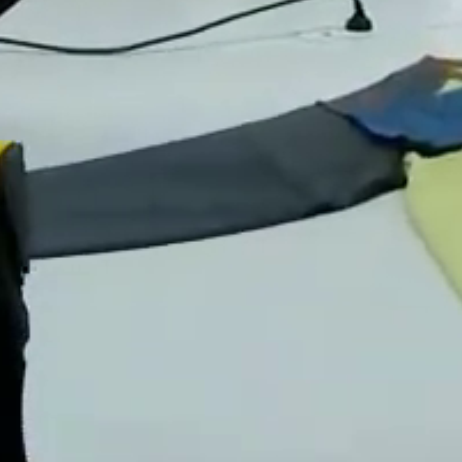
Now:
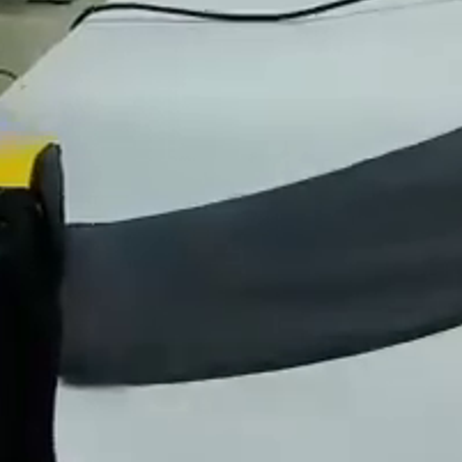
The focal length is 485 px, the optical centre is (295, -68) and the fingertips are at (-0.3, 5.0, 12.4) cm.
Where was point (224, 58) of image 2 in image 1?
[63, 85]
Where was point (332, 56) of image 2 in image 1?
[146, 82]
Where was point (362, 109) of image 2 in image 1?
[153, 115]
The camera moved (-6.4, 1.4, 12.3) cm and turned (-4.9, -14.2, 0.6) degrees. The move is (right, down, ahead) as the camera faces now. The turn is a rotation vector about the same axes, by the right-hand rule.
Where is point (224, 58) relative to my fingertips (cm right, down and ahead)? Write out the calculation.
Same point in image 1: (63, 85)
Lens distortion: too large to triangulate
Estimated depth ≈ 37.4 cm
Right of the camera ≈ -5.7 cm
Down from the camera ≈ 10.1 cm
From the fingertips = (right, down, depth) − fingertips = (-5.7, 10.1, 37.4) − (-0.3, 5.0, 12.4) = (-5.4, 5.1, 25.0) cm
Would closing now pinch that exact spot? no
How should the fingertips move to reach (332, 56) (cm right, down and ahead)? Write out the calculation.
Same point in image 1: (146, 82)
Lens distortion: too large to triangulate
Estimated depth ≈ 37.3 cm
Right of the camera ≈ 2.9 cm
Down from the camera ≈ 9.8 cm
From the fingertips = (right, down, depth) − fingertips = (2.9, 9.8, 37.3) − (-0.3, 5.0, 12.4) = (3.2, 4.8, 24.9) cm
Would closing now pinch that exact spot? no
